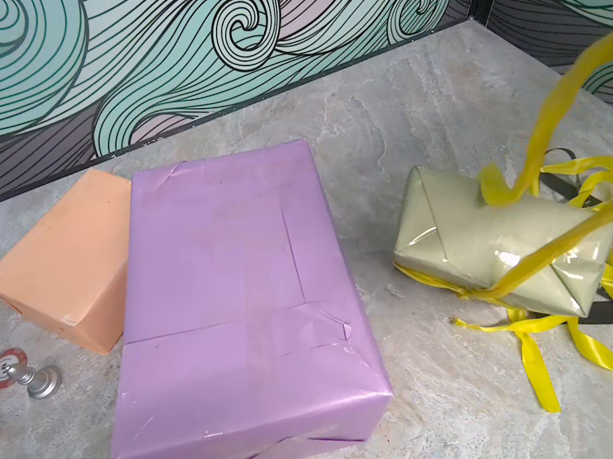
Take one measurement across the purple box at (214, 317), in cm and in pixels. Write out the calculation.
Physical size ≈ 16.1 cm
Edges: (124, 335), (355, 290)
Apparent size = √((355 − 124)² + (335 − 290)²) = 235 px
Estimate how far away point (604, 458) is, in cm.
31.7
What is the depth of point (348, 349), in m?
0.24
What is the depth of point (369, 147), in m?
0.53
